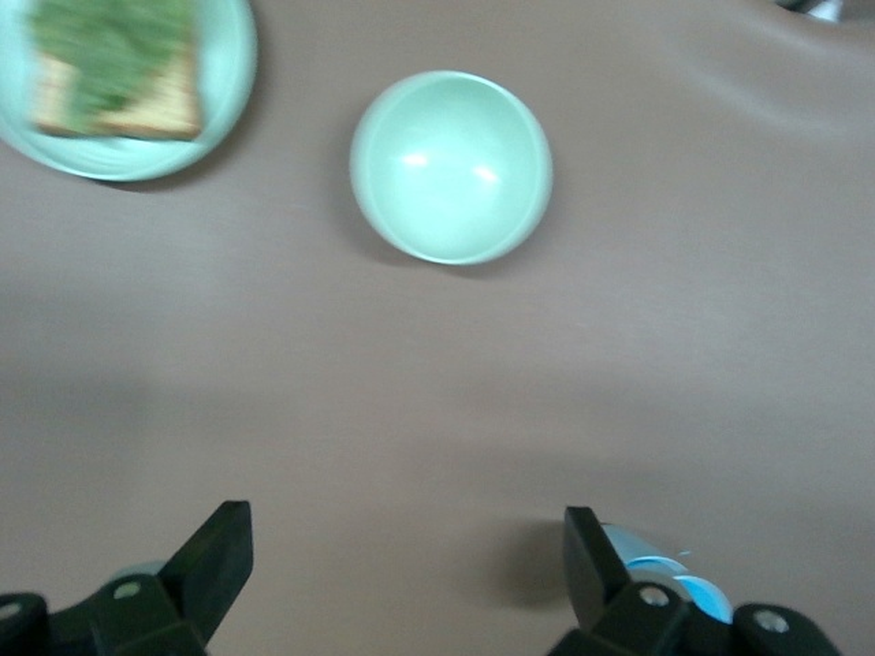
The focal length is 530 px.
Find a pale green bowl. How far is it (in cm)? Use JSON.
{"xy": [451, 170], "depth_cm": 41.5}
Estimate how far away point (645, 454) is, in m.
0.46
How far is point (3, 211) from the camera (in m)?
0.40
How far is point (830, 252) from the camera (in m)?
0.46
